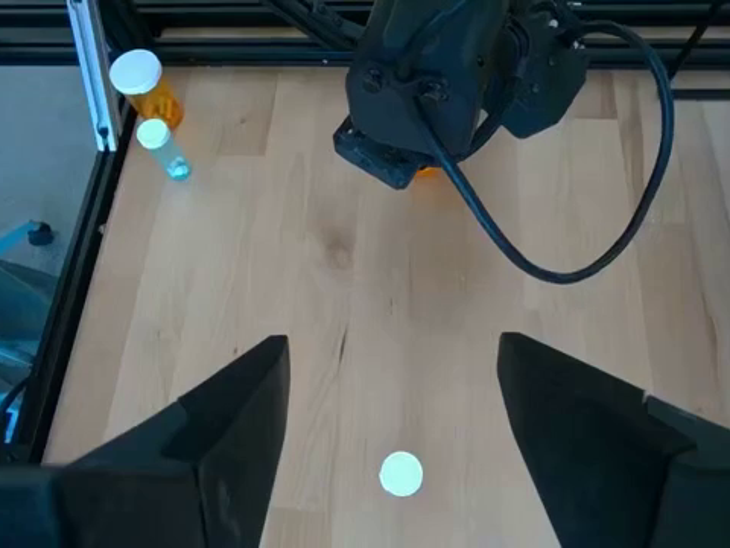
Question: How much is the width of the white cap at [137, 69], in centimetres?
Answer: Something like 4.5cm.

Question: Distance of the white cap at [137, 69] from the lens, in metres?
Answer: The white cap at [137, 69] sits about 0.435m away.

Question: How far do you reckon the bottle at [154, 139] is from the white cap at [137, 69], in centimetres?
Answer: Approximately 7.5cm.

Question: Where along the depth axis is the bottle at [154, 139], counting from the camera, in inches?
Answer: The bottle at [154, 139] sits about 16.4in away.

